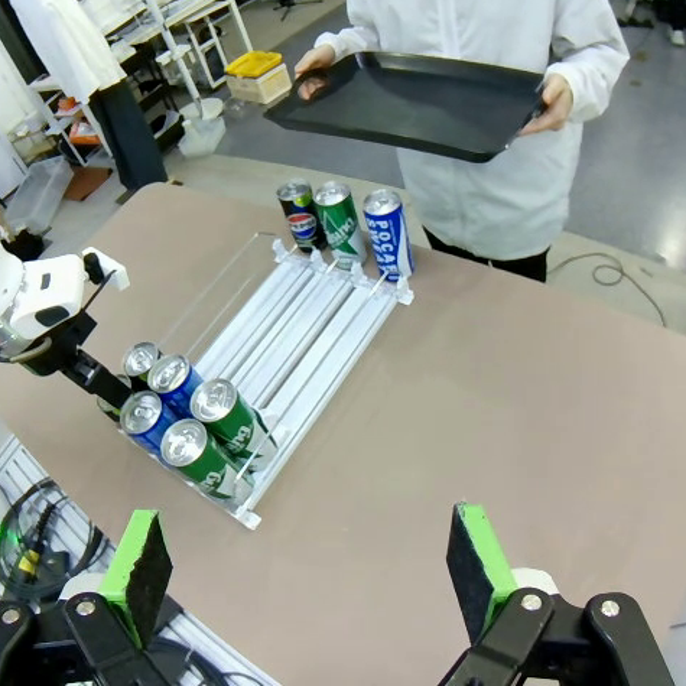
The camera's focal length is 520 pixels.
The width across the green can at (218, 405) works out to 50 mm.
